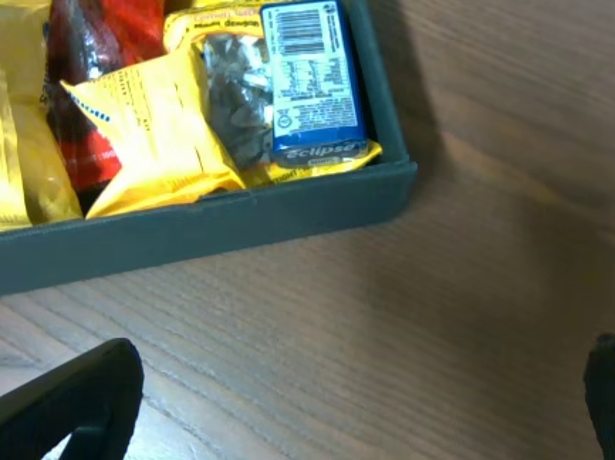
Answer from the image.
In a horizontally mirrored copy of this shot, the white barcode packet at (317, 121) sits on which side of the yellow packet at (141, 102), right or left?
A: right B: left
B: left
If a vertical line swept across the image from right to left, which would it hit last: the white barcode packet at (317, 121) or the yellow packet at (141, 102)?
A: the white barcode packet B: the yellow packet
B: the yellow packet
